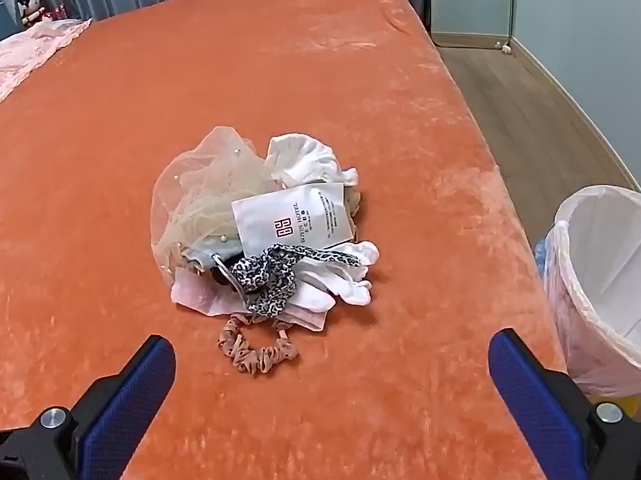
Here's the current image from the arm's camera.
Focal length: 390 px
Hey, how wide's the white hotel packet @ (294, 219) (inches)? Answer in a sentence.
A grasp on the white hotel packet @ (294, 219) requires a jaw opening of about 2.1 in.
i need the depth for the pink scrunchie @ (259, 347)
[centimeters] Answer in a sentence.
Seen from the camera, the pink scrunchie @ (259, 347) lies at a depth of 34.3 cm.
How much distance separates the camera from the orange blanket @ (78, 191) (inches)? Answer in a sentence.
Measured from the camera, the orange blanket @ (78, 191) is 21.3 in away.
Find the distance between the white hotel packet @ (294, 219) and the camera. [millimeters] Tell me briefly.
The depth of the white hotel packet @ (294, 219) is 360 mm.
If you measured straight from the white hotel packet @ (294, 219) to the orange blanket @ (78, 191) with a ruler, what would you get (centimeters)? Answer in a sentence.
The segment joining the white hotel packet @ (294, 219) and the orange blanket @ (78, 191) has a length of 42.5 cm.
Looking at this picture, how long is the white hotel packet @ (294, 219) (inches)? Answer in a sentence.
The true length of the white hotel packet @ (294, 219), not its pixel size, is 4.2 in.
